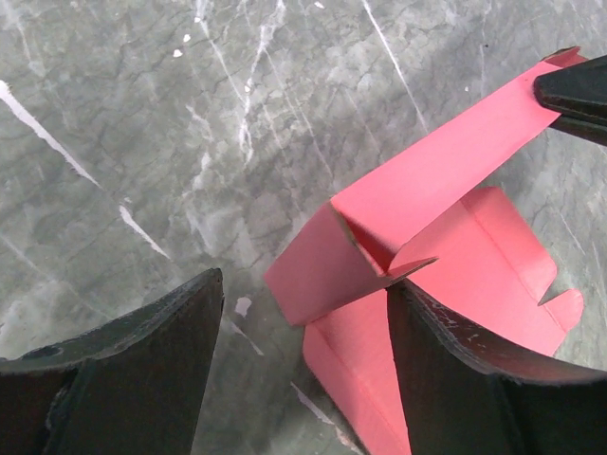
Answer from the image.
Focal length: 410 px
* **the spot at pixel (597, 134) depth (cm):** 13.7
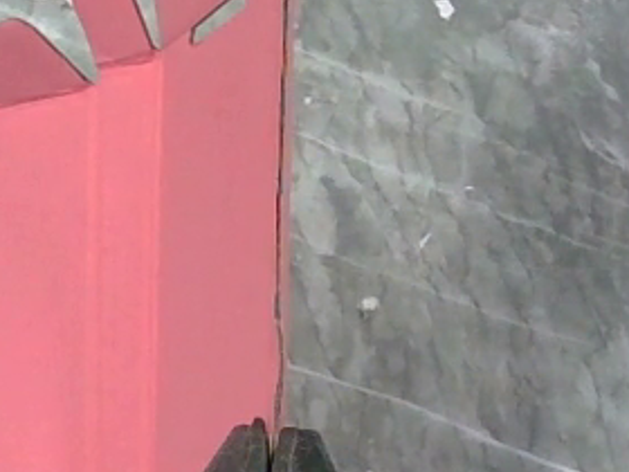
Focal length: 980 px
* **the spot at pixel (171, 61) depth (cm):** 21.7
